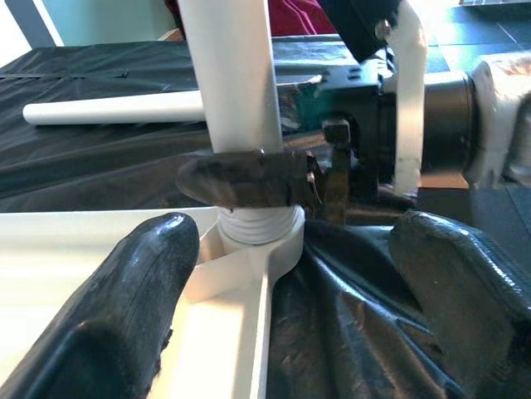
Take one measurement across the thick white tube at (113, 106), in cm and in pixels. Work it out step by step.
Actual size ≈ 3.1 cm
Opposite edges: (113, 97), (114, 122)
Size in the image = √((114 − 113)² + (122 − 97)²) = 25 px
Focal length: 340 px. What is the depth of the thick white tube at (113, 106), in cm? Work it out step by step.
Distance = focal length × actual size ÷ size in the image = 340 × 3.1 ÷ 25 = 42.2 cm
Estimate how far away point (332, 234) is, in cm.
23.8
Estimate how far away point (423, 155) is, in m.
0.16
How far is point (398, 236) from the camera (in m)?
0.10
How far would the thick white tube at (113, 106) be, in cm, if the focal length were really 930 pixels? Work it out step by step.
Distance = focal length × actual size ÷ size in the image = 930 × 3.1 ÷ 25 = 115.3 cm
